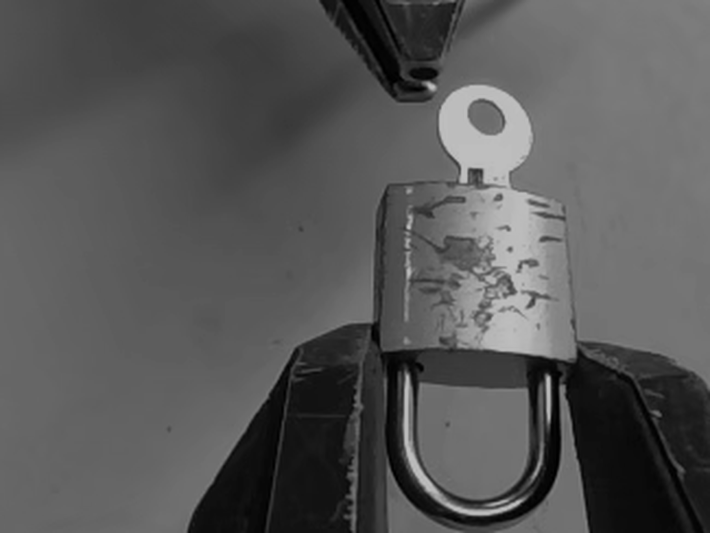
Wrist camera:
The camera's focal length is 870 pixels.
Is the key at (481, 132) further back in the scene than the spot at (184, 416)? No
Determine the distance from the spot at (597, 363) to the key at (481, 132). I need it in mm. 41 mm
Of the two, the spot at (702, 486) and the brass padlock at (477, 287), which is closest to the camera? The spot at (702, 486)
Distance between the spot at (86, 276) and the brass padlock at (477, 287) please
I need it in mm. 85 mm
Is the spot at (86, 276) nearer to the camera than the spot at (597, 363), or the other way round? The spot at (597, 363)
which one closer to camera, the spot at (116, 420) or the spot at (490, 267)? The spot at (490, 267)
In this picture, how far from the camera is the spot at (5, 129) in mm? 166 mm
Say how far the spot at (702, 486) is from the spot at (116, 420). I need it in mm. 106 mm
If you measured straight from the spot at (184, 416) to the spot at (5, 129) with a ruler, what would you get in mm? 63 mm
